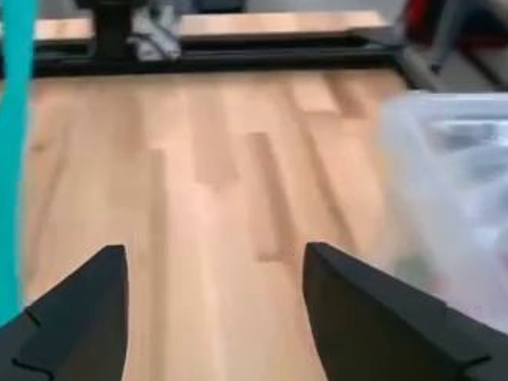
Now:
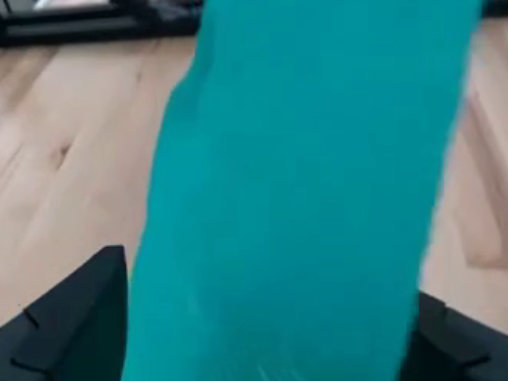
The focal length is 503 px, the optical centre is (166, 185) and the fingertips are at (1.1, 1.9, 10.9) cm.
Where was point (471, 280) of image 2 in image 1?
[256, 270]
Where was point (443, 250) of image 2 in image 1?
[238, 249]
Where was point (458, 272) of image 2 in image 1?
[248, 265]
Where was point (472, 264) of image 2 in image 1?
[257, 259]
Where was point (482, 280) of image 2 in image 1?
[263, 271]
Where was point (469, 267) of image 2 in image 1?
[254, 261]
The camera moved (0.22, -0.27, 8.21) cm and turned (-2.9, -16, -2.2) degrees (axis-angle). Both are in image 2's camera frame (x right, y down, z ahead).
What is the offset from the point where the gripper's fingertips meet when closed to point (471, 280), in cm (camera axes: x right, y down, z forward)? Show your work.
Same point in image 1: (256, 270)
Lens distortion: small
Corrected for the turn = (256, 270) rotated by (2.9, 16, 2.2) degrees = (408, 257)
Disparity in x = 408 - 471 = -63 px
Pixels from centre = 408 - 166 = 242 px
Depth = (focal length · move right - pixels from centre · move ahead) / disparity = (503 · 0.22 - 242 · 8.21) / (-63) = (110.66 - 1986.82) / (-63) = -1876.16 / (-63) = 29.8 cm
Right of the camera ≈ 18.3 cm
Down from the camera ≈ 5.7 cm
Offset = (right, down, depth) - fingertips = (18.3, 5.7, 29.8) - (1.1, 1.9, 10.9) = (17.2, 3.8, 18.9) cm
Would the fingertips close on that exact spot? no
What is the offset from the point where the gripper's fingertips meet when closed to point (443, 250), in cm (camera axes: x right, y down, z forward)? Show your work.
Same point in image 1: (238, 249)
Lens distortion: small
Corrected for the turn = (238, 249) rotated by (2.9, 16, 2.2) degrees = (388, 233)
Disparity in x = 388 - 443 = -55 px
Pixels from centre = 388 - 166 = 222 px
Depth = (focal length · move right - pixels from centre · move ahead) / disparity = (503 · 0.22 - 222 · 8.21) / (-55) = (110.66 - 1822.62) / (-55) = -1711.96 / (-55) = 31.1 cm
Right of the camera ≈ 17.3 cm
Down from the camera ≈ 4.1 cm
Offset = (right, down, depth) - fingertips = (17.3, 4.1, 31.1) - (1.1, 1.9, 10.9) = (16.2, 2.2, 20.2) cm
Would the fingertips close on that exact spot? no
